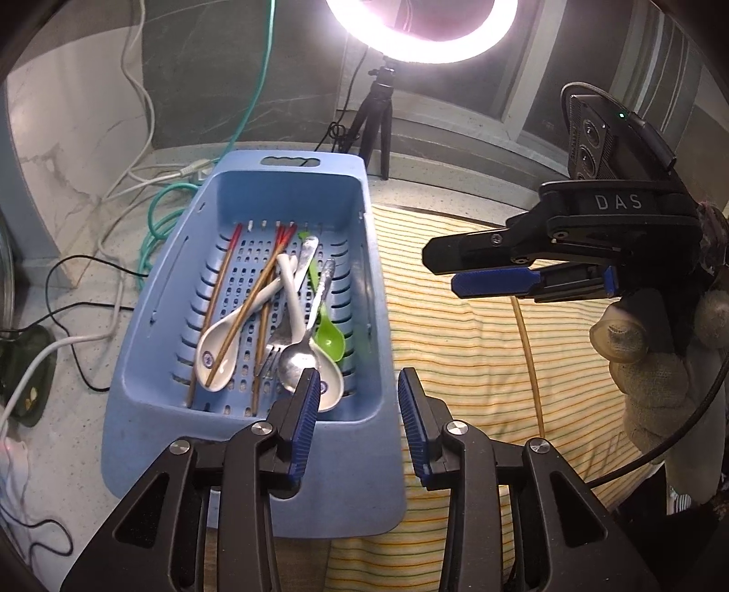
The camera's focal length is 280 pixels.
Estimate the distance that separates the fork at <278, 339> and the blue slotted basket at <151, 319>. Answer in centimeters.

Straight line: 11.3 cm.

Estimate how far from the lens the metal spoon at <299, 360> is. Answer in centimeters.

Its depth is about 20.8 cm.

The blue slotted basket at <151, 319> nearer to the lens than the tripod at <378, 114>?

yes

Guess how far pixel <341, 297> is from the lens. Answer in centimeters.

27.5 cm or so.

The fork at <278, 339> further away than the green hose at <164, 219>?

no

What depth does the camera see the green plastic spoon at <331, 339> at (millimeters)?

Its depth is about 242 mm.

